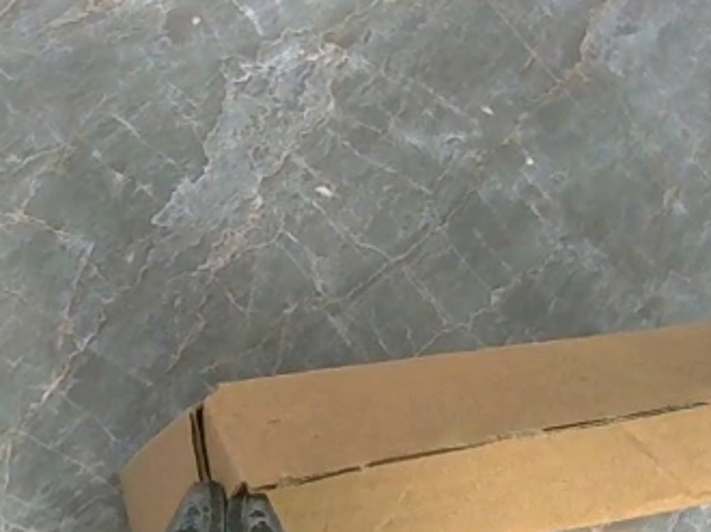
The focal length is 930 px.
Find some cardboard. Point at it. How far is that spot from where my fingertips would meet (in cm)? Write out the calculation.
Where the fingertips would meet: at (226, 507), depth ≈ 14.9 cm
Cardboard: at (462, 451), depth ≈ 14.9 cm
Forward = object depth - fingertip depth = 14.9 - 14.9 = 0.0 cm
Right of the fingertips ≈ 3.8 cm
Down from the fingertips ≈ -0.9 cm
Straight-line distance = sqrt(forward^2 + right^2 + down^2) = sqrt(0.0^2 + 3.8^2 + (-0.9)^2) = 3.9 cm
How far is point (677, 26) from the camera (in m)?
0.365
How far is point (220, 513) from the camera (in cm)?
13.1
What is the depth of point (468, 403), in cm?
15.5
